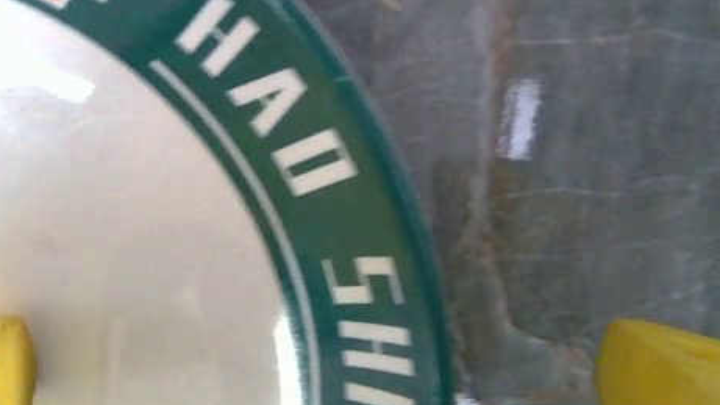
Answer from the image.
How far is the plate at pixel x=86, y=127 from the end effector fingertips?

approx 0.048 m

